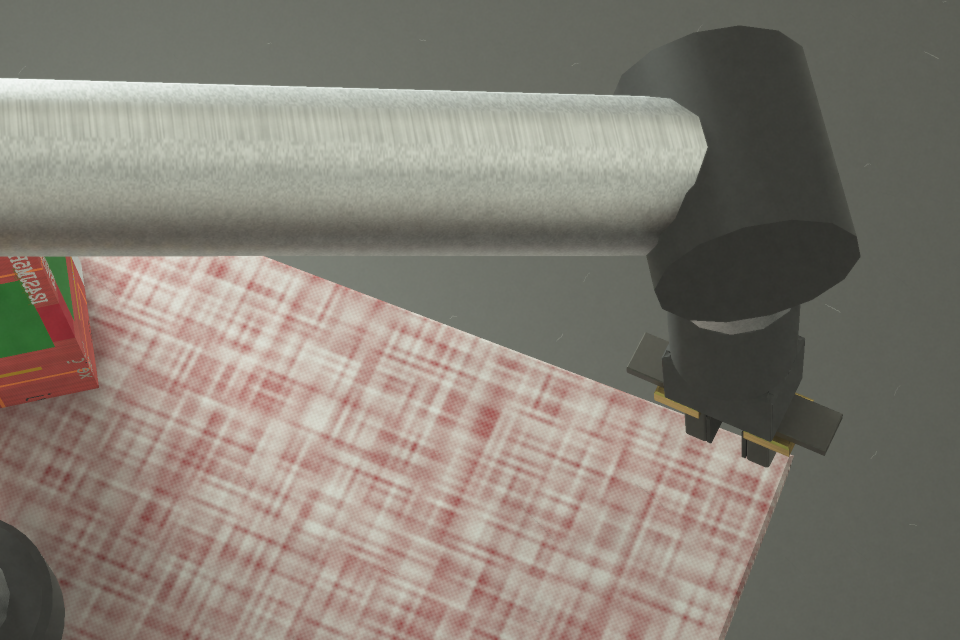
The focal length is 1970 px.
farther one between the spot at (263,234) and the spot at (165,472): the spot at (165,472)
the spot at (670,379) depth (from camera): 816 mm
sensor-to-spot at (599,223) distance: 635 mm
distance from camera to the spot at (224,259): 1029 mm
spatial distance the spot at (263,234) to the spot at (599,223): 110 mm
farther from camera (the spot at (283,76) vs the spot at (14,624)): the spot at (283,76)
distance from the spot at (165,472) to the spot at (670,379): 289 mm
